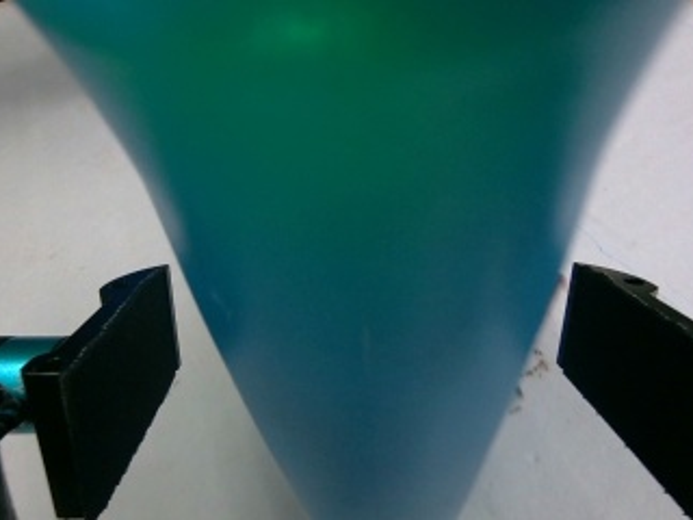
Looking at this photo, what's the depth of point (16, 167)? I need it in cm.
26.3
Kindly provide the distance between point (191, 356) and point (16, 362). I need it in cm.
11.7
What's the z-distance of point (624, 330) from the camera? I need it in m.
0.084
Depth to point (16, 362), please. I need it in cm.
6.7
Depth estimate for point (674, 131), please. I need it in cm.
24.5
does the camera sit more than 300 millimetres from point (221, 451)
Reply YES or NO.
NO.
